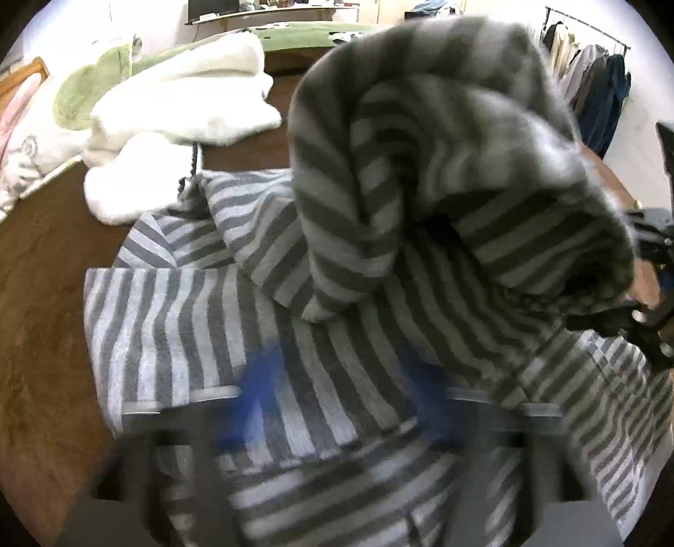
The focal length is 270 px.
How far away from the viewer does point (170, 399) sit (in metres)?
0.099

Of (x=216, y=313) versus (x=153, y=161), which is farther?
(x=153, y=161)

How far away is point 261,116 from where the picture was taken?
12.02 inches

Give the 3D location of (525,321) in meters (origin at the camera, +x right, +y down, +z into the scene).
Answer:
(0.121, 0.030, 0.138)

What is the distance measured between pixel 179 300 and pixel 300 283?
7.9 cm

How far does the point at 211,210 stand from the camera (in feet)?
0.539

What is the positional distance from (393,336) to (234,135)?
307mm

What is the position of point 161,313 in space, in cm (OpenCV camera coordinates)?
(-10.5, 2.4, 13.3)

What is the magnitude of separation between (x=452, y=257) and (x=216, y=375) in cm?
15.8

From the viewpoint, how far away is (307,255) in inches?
5.38

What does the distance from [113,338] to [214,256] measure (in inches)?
3.71

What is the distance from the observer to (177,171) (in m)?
0.234

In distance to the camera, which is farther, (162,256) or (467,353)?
(162,256)

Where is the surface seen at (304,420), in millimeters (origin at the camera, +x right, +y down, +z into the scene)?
(-15, 67, 108)

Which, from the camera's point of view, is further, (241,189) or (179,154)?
(179,154)

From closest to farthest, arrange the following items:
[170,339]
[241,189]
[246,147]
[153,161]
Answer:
[170,339]
[241,189]
[153,161]
[246,147]

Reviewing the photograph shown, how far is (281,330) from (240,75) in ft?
1.345

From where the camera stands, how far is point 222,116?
0.275 metres

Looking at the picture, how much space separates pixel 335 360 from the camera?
12.8 cm

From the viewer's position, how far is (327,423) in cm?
10.7

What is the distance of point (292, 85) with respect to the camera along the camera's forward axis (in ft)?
1.464

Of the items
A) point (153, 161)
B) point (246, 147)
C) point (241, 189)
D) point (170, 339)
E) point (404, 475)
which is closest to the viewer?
point (404, 475)

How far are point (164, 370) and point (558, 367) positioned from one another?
236mm
